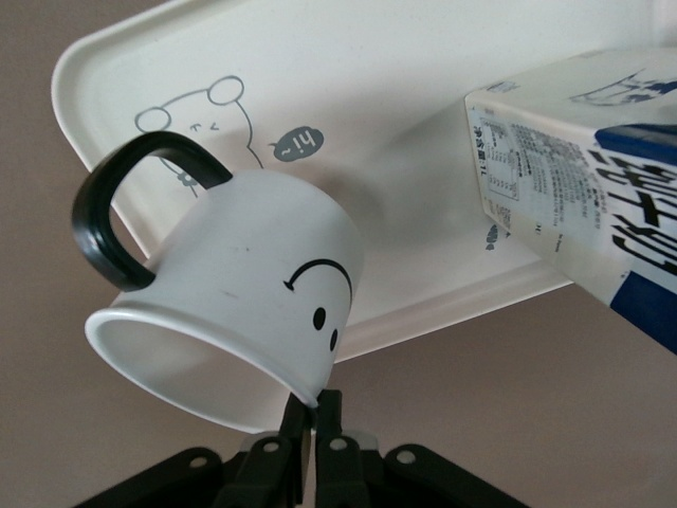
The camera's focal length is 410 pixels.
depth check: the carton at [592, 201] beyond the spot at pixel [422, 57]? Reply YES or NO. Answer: NO
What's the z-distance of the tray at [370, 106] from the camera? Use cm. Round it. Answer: 22 cm
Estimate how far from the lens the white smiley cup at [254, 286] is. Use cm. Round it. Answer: 13 cm
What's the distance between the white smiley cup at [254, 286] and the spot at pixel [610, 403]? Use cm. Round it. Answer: 34 cm
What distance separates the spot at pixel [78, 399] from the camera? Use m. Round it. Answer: 0.29 m
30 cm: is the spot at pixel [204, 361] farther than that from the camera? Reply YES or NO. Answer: NO
